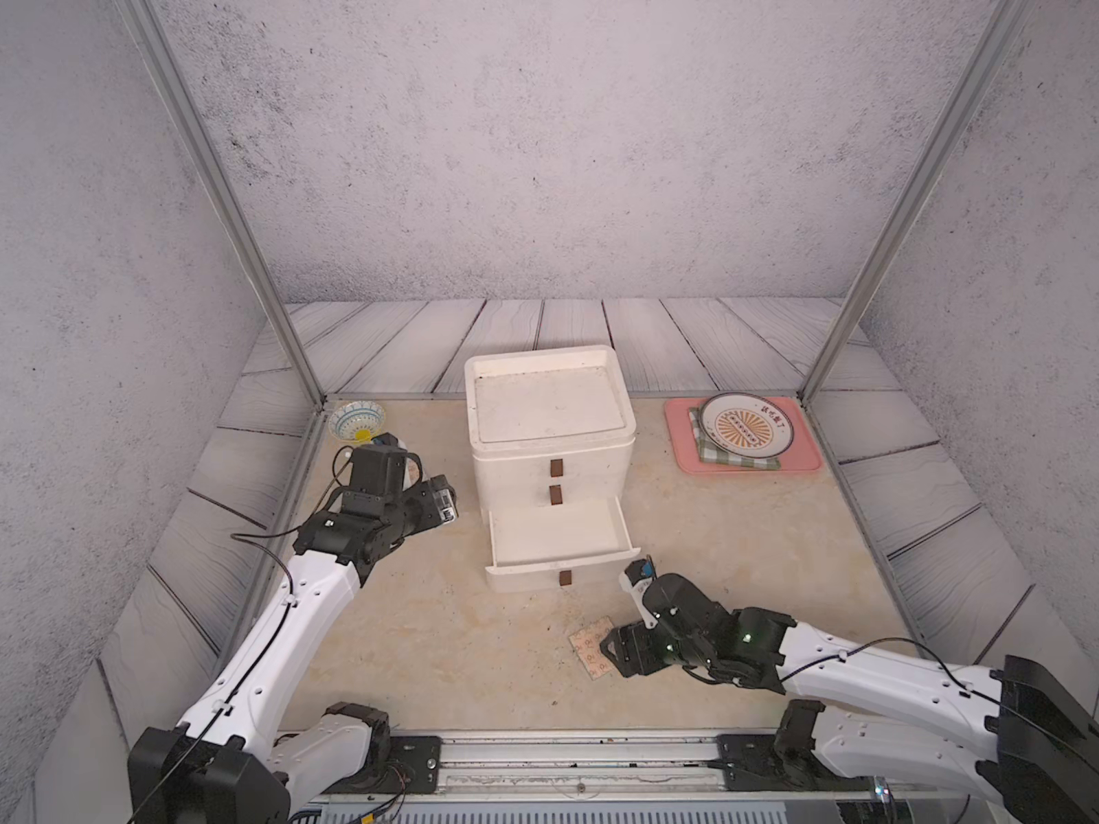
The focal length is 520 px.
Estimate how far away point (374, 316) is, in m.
1.113
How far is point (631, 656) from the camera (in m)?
0.717
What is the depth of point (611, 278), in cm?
105.3
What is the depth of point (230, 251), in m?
0.951
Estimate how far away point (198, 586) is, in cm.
84.0
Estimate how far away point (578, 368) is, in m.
0.952
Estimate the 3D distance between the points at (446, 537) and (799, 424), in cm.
82.0
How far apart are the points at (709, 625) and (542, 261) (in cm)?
72.7
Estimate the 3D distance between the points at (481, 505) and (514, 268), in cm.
47.0
